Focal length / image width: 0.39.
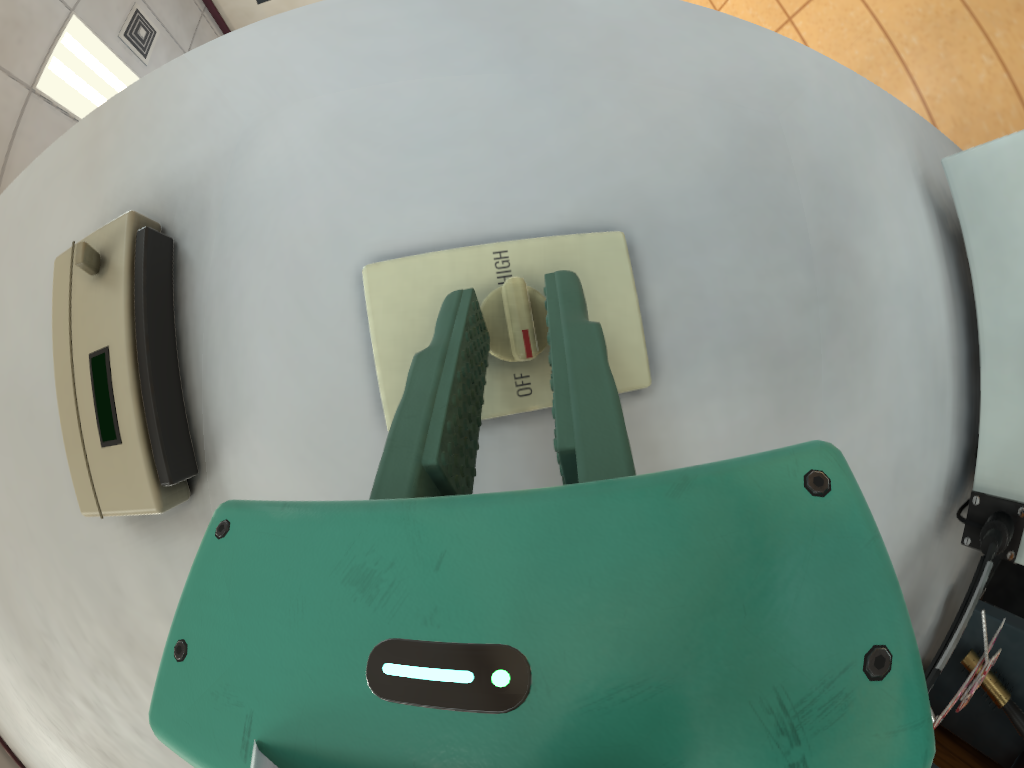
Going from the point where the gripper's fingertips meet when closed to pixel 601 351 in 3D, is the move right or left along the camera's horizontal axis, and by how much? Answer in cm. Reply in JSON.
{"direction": "right", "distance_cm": 1.8}

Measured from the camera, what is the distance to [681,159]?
0.565 feet

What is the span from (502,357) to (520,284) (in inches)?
1.15

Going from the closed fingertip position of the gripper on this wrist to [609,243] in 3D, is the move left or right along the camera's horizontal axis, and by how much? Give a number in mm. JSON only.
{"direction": "right", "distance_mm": 41}

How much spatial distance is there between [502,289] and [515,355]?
25 millimetres

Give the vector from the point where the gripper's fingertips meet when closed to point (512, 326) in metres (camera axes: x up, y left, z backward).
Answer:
(-0.016, 0.002, 0.006)

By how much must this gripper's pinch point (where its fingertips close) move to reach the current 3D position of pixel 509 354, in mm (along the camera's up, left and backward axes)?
(-24, 3, -6)

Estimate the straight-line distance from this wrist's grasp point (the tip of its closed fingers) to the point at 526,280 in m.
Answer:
0.018

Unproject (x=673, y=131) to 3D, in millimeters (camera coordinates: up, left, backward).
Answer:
(137, -88, -171)

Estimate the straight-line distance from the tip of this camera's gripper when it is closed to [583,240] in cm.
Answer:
4.3

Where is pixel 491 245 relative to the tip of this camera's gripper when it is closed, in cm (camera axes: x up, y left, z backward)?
(2.2, 1.0, -1.4)

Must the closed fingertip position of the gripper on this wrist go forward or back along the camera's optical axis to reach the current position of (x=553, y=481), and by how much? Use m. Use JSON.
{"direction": "forward", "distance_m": 0.027}

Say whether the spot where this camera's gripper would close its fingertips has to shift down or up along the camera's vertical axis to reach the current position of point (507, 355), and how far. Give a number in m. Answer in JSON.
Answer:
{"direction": "down", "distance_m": 0.025}

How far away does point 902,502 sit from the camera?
21.5 centimetres

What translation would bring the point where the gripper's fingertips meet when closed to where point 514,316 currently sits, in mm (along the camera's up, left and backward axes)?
(-12, 1, 7)

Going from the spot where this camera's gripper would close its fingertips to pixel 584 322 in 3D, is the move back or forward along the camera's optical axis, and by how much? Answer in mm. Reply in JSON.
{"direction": "back", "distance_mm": 46}

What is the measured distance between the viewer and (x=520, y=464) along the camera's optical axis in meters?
0.167

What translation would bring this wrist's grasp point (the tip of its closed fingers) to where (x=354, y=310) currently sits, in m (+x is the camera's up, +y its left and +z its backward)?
(-0.005, 0.068, -0.013)

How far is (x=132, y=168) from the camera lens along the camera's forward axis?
0.426 feet

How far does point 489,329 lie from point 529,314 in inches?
0.75
